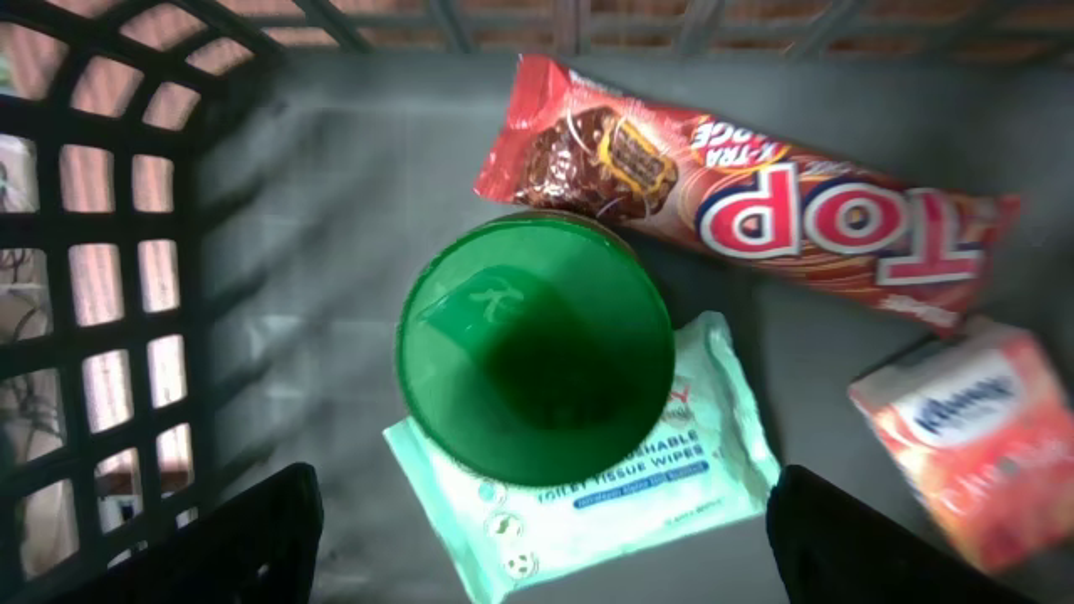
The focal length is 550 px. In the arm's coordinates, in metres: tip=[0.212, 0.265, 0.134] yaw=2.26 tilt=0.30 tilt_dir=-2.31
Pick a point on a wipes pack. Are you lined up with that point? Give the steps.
Wipes pack: pixel (524, 534)
Where the gripper would land: (542, 421)
Gap right in the image ≈ -0.008 m
Gap up in the image ≈ -0.069 m
Image right, in the arm's axes = (cos(yaw), sin(yaw)) = (cos(2.26), sin(2.26)) = (-0.636, 0.772)
Image up, in the arm's axes = (-sin(yaw), cos(yaw)) = (-0.772, -0.636)
Move = gap right · image right + gap up · image up = -0.008 · (-0.636, 0.772) + (-0.069) · (-0.772, -0.636) = (0.058, 0.038) m
Target = tip + move = (0.212, 0.265) + (0.058, 0.038) = (0.270, 0.303) m
Distance to move = √(0.058² + 0.038²) = 0.069 m
Lined up (within 0.02 m)? 0.069 ≥ 0.02, so no
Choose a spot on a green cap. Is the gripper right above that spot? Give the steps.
Green cap: pixel (534, 338)
Where the gripper would land: (542, 421)
Gap right in the image ≈ -0.002 m
Gap up in the image ≈ 0.020 m
Image right, in the arm's axes = (cos(yaw), sin(yaw)) = (cos(2.26), sin(2.26)) = (-0.636, 0.772)
Image up, in the arm's axes = (-sin(yaw), cos(yaw)) = (-0.772, -0.636)
Move = gap right · image right + gap up · image up = -0.002 · (-0.636, 0.772) + 0.020 · (-0.772, -0.636) = (-0.014, -0.014) m
Target = tip + move = (0.212, 0.265) + (-0.014, -0.014) = (0.198, 0.251) m
Distance to move = √((-0.014)² + (-0.014)²) = 0.01980 m
Lined up (within 0.02 m)? 0.01980 < 0.02, so yes
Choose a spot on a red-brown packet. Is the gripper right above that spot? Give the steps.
Red-brown packet: pixel (616, 158)
Where the gripper would land: (542, 421)
Gap right in the image ≈ 0.022 m
Gap up in the image ≈ 0.069 m
Image right, in the arm's axes = (cos(yaw), sin(yaw)) = (cos(2.26), sin(2.26)) = (-0.636, 0.772)
Image up, in the arm's axes = (-sin(yaw), cos(yaw)) = (-0.772, -0.636)
Move = gap right · image right + gap up · image up = 0.022 · (-0.636, 0.772) + 0.069 · (-0.772, -0.636) = (-0.067, -0.027) m
Target = tip + move = (0.212, 0.265) + (-0.067, -0.027) = (0.145, 0.238) m
Distance to move = √((-0.067)² + (-0.027)²) = 0.072 m
Lined up (within 0.02 m)? 0.072 ≥ 0.02, so no
